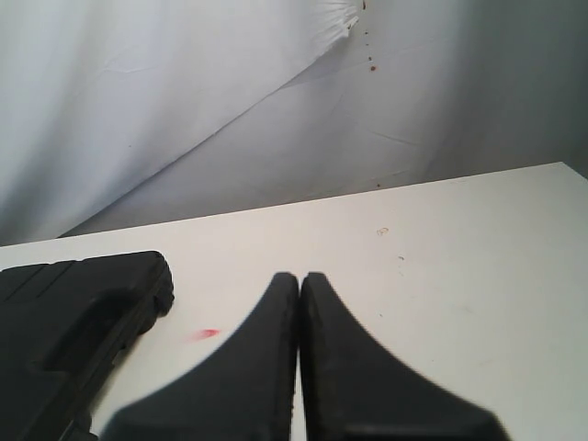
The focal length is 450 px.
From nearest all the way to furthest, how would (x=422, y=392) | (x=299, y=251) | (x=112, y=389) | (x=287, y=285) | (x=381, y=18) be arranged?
(x=422, y=392) < (x=287, y=285) < (x=112, y=389) < (x=299, y=251) < (x=381, y=18)

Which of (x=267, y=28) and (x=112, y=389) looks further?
(x=267, y=28)

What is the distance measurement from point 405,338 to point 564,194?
328 millimetres

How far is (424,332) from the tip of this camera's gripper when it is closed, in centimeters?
31.9

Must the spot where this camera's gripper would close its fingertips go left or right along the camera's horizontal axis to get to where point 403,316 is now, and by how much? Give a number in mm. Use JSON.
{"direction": "right", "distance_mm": 103}

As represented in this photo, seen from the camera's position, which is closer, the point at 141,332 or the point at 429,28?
the point at 141,332

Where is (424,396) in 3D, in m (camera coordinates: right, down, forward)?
(0.018, 0.026, 0.062)

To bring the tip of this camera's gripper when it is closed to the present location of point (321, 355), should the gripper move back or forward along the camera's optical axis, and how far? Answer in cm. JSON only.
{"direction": "back", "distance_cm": 4.4}

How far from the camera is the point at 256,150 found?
0.962 meters

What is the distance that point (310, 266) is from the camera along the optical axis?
0.539 m

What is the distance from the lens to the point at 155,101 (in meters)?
0.920

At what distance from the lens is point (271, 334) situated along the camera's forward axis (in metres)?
0.083

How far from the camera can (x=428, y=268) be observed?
491mm

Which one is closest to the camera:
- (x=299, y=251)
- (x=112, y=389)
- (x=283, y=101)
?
(x=112, y=389)

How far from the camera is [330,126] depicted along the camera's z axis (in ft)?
3.066

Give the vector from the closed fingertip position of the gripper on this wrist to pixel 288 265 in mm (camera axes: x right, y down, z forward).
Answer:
(-8, 43, 432)

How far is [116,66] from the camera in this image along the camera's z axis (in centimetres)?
89.4

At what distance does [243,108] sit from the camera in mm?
923

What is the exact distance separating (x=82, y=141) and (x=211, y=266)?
0.548 m

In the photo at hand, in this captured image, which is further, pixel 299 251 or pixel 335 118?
pixel 335 118

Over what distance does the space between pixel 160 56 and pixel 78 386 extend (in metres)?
0.680

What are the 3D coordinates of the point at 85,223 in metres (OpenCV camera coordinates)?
(-0.478, 0.050, 1.052)

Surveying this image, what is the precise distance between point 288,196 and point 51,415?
71.5 cm

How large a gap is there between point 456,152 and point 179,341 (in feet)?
2.322

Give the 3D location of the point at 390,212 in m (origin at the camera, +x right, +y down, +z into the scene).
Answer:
(0.135, 0.015, 0.622)

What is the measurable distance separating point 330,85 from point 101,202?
22.30 inches

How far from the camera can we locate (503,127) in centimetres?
91.7
